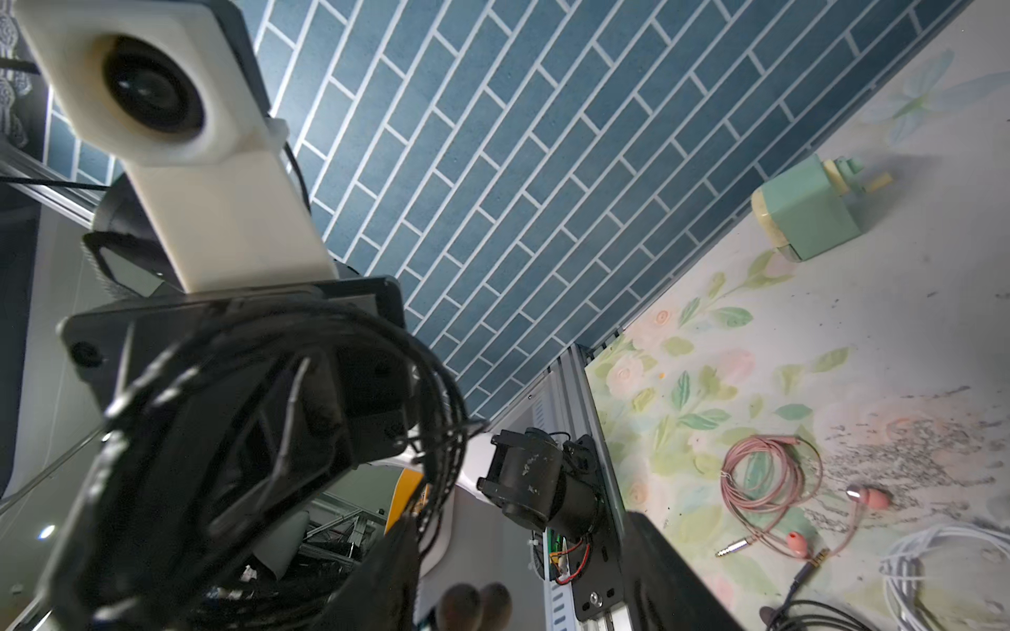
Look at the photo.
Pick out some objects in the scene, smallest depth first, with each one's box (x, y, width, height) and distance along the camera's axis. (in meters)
- white coiled cable: [880, 523, 130, 108], 0.224 m
- pink wired earphones: [716, 435, 174, 124], 0.295 m

